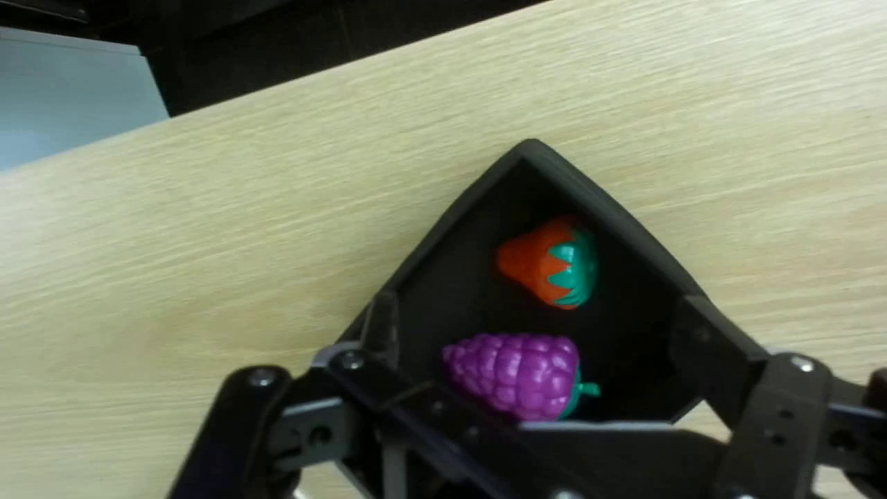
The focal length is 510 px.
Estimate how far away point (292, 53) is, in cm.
104.7
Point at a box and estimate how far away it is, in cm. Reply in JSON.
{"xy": [602, 213], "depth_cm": 23.1}
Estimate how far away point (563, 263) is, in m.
0.244
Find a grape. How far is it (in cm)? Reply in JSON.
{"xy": [512, 374], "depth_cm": 26.0}
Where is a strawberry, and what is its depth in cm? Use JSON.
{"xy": [544, 264], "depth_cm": 24.7}
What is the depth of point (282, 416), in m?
0.100
